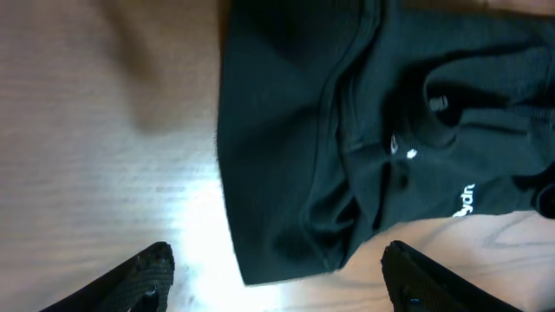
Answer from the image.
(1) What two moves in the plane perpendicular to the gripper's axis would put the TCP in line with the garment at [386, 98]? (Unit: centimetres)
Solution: right 6.7 centimetres; up 2.8 centimetres
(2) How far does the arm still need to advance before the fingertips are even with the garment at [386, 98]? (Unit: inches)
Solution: approximately 4.0 inches
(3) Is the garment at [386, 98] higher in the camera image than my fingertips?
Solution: yes
